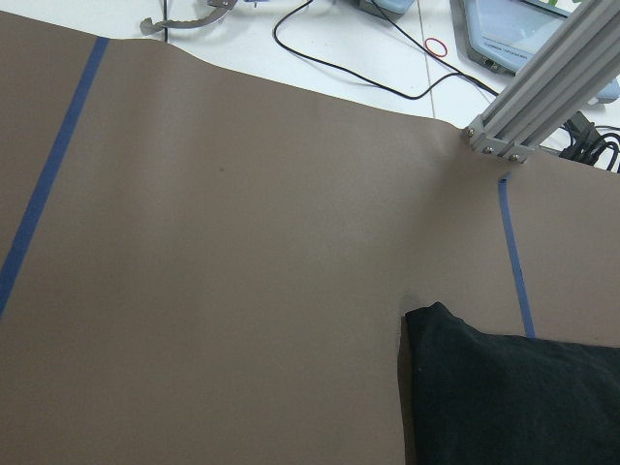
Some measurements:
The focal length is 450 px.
**From this vantage point, how far off is the aluminium post near <538, 87>?
[a] 22.1 cm
[b] 6.9 cm
[c] 39.7 cm
[d] 12.3 cm**
c

**Checking: how far is the spot at pixel <366, 234> from my camera right now?
[a] 38.4 cm
[b] 19.2 cm**
a

**Is the camera closer to the spot at pixel <273, 337> than to the spot at pixel <396, 160>?
[a] No
[b] Yes**
b

**Estimate the extra distance from the camera to the spot at pixel <450, 216> compared with the spot at pixel <244, 414>.
[a] 13.3 cm
[b] 6.7 cm
[c] 26.3 cm**
a

